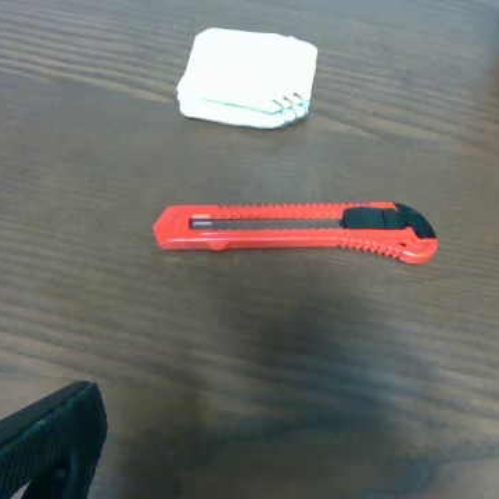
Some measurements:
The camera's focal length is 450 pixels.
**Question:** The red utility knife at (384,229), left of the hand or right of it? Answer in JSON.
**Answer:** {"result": "right"}

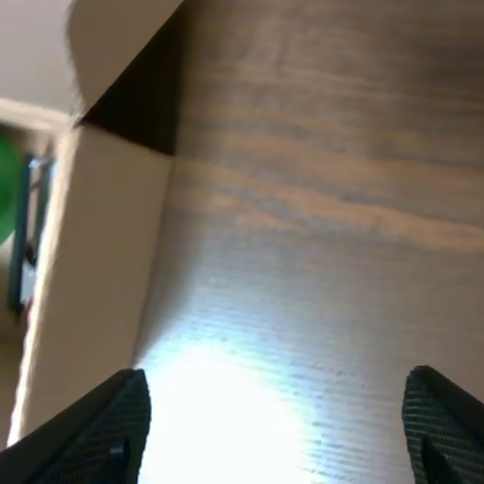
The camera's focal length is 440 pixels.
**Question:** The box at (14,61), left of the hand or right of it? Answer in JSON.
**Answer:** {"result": "left"}

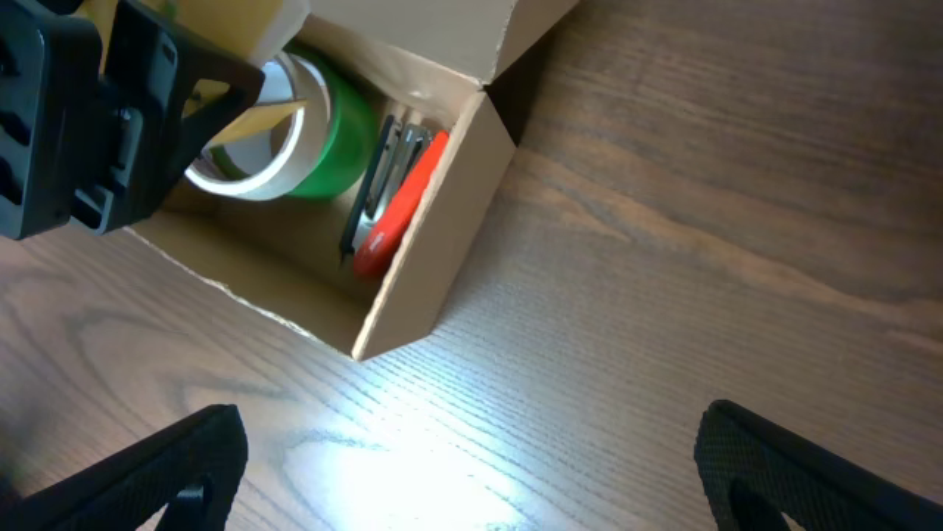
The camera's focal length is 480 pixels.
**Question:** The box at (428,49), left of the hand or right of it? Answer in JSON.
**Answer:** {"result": "left"}

